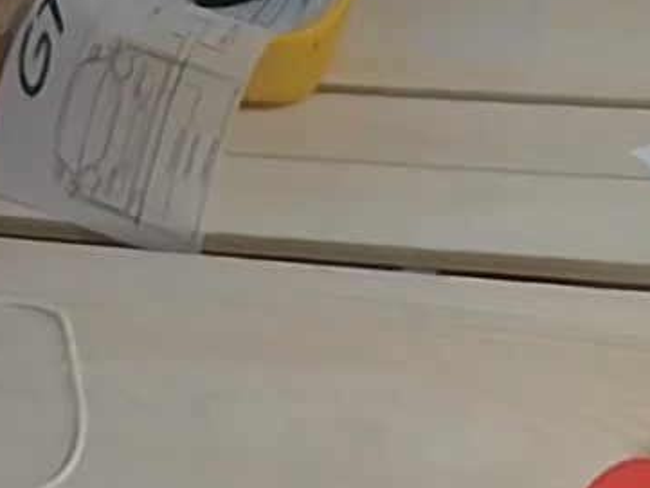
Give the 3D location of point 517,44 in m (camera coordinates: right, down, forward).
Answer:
(0.126, -0.131, 0.656)

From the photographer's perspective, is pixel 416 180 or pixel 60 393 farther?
pixel 416 180

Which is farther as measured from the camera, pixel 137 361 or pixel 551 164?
pixel 551 164

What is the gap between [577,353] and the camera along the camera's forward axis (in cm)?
47.4

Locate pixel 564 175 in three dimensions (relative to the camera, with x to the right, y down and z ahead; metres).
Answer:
(0.134, -0.038, 0.564)

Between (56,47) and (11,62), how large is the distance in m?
0.03

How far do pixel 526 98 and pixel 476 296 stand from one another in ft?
0.54

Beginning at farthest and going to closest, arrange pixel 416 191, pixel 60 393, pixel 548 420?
pixel 416 191 → pixel 60 393 → pixel 548 420

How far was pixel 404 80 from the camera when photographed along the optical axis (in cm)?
62.4

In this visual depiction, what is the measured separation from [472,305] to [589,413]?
0.08 m

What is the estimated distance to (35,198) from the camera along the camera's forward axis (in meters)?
0.59

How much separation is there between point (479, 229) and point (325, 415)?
0.14 m

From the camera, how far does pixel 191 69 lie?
559mm

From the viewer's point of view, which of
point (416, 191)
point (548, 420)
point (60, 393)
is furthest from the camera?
point (416, 191)

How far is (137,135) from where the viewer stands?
57.1 centimetres

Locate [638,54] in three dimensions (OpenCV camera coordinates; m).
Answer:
(0.199, -0.120, 0.633)

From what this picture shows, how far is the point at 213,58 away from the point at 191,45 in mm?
15

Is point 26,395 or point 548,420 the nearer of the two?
point 548,420

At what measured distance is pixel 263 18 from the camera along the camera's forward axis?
24.67 inches

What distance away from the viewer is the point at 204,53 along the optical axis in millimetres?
559

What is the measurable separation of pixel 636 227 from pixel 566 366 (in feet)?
0.36

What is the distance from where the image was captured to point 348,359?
48.9cm

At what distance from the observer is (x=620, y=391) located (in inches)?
18.04
